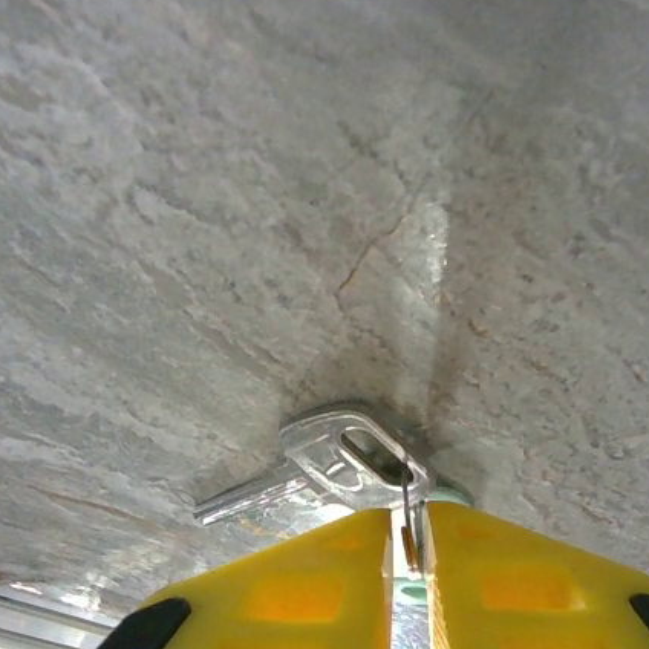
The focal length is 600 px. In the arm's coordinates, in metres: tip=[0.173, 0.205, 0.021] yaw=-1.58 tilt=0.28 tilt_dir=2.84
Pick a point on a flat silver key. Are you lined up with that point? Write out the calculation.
Flat silver key: pixel (313, 472)
Going straight down, the gripper lands at: (414, 474)
Gap right in the picture ≈ -0.018 m
Gap up in the picture ≈ -0.002 m
Picture right, in the arm's axes = (cos(yaw), sin(yaw)) = (cos(-1.58), sin(-1.58)) = (-0.009, -1.000)
Picture up, in the arm's axes = (-sin(yaw), cos(yaw)) = (1.000, -0.009)
Move = gap right × picture right + gap up × picture up = -0.018 × (-0.009, -1.000) + (-0.002) × (1.000, -0.009) = (-0.002, 0.018) m
Target = tip + move = (0.173, 0.205) + (-0.002, 0.018) = (0.171, 0.223) m
Length of the move = √((-0.002)² + 0.018²) = 0.018 m
Lined up (within 0.02 m)? 0.018 < 0.02, so yes
